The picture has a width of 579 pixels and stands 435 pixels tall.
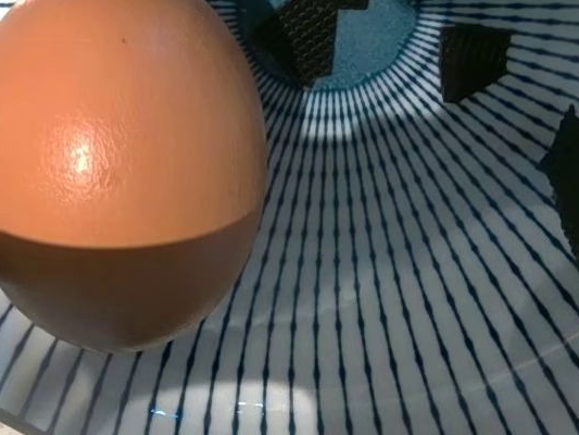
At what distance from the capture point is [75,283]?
8.8 cm

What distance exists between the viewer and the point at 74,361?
0.449 ft

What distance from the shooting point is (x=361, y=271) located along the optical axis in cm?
14.6

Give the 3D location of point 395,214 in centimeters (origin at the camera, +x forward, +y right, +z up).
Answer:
(14.2, 2.1, 0.1)

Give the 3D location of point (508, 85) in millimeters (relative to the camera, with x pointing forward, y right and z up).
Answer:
(130, 39, 24)

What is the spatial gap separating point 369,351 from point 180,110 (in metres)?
0.078

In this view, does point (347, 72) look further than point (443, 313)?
No

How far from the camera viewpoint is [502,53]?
12.7cm

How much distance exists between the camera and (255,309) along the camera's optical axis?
0.147 metres

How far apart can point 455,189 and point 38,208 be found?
8.4 cm

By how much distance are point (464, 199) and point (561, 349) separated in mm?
34

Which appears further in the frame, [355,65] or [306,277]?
[306,277]

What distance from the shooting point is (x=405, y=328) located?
0.147 meters

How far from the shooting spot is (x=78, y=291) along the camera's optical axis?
3.49 inches

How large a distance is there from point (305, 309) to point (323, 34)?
0.057 m

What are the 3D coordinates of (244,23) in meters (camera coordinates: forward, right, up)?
(0.120, -0.008, 0.034)

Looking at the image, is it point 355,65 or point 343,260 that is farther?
point 343,260

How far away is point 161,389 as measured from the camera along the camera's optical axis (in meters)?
0.143

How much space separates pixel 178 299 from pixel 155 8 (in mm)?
39

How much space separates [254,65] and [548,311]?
0.245 ft

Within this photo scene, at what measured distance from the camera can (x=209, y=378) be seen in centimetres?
14.5
